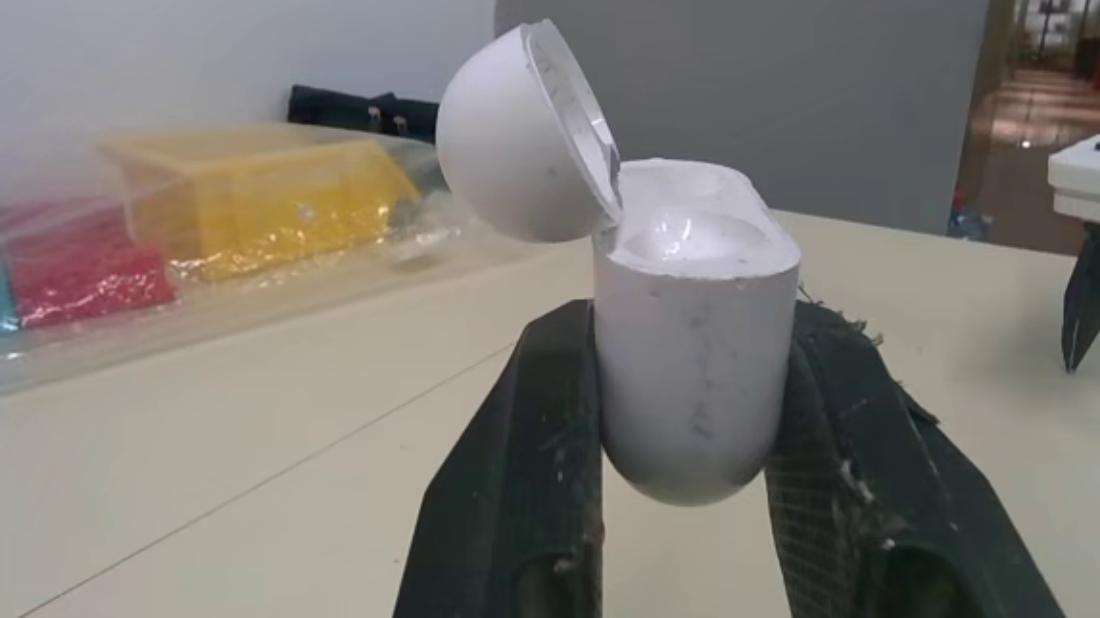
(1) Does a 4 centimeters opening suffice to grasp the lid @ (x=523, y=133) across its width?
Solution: yep
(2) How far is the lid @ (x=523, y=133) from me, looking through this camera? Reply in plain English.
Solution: From the lens, the lid @ (x=523, y=133) is about 7.2 centimeters away.
